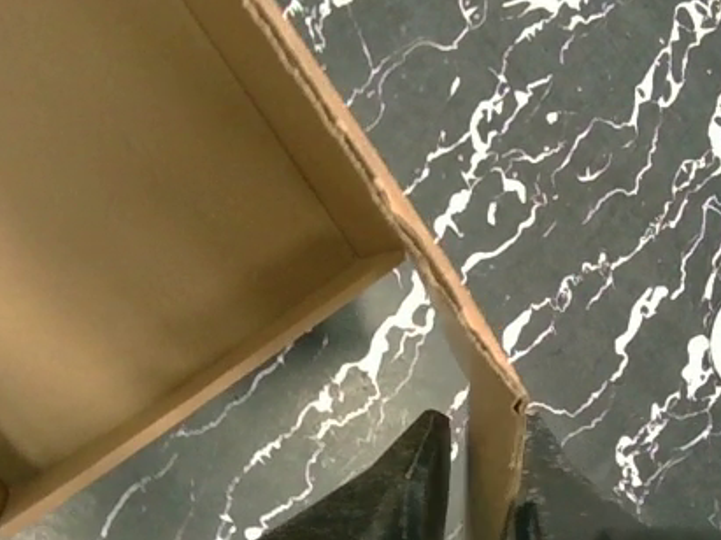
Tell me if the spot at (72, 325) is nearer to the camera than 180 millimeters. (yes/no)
No.

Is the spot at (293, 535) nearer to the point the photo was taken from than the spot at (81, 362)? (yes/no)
Yes.

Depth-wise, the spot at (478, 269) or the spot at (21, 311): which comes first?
The spot at (21, 311).

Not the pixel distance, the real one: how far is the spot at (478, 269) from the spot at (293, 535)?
About 326 millimeters.

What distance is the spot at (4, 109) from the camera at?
About 349 millimeters.

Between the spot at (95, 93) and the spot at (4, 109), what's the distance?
About 35 millimeters.

